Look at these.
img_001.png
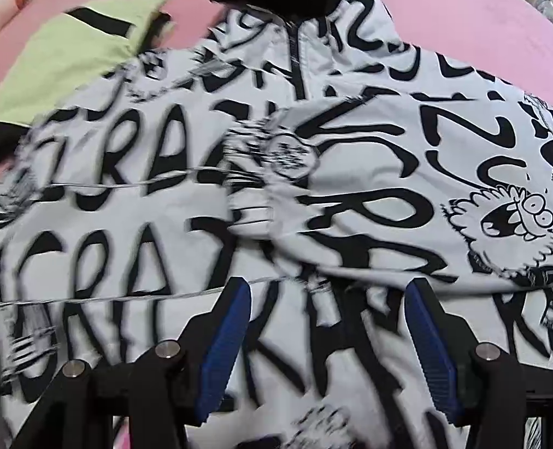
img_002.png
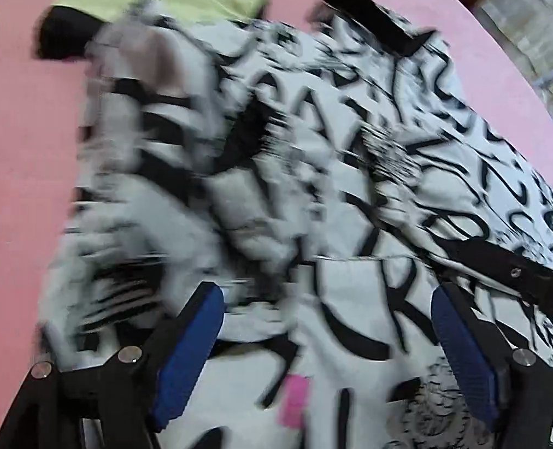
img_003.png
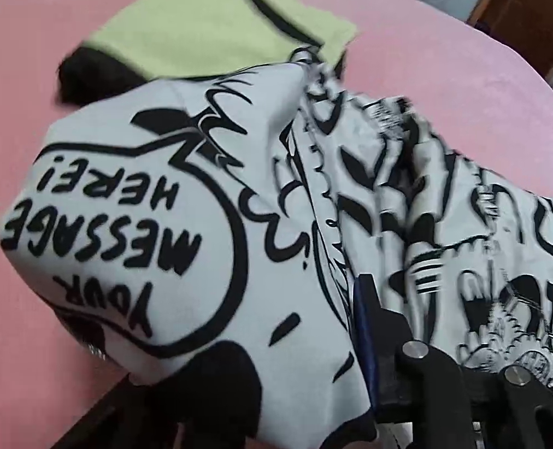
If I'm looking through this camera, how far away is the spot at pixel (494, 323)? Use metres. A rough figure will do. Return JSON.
{"answer_m": 0.17}
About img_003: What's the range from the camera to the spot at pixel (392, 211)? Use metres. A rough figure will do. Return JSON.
{"answer_m": 0.22}
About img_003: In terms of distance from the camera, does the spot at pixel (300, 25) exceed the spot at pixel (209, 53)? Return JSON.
{"answer": true}
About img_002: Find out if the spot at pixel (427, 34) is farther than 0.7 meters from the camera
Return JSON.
{"answer": false}
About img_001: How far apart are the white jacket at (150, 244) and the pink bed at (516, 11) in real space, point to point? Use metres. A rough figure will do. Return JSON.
{"answer_m": 0.79}
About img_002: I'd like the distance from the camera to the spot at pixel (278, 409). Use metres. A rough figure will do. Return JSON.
{"answer_m": 0.20}
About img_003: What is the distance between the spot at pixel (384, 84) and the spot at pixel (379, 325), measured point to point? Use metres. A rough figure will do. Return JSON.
{"answer_m": 0.38}
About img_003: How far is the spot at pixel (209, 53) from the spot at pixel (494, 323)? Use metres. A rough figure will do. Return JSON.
{"answer_m": 0.32}
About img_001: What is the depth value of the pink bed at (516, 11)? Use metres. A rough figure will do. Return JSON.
{"answer_m": 0.47}
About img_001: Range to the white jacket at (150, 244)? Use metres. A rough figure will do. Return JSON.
{"answer_m": 0.25}
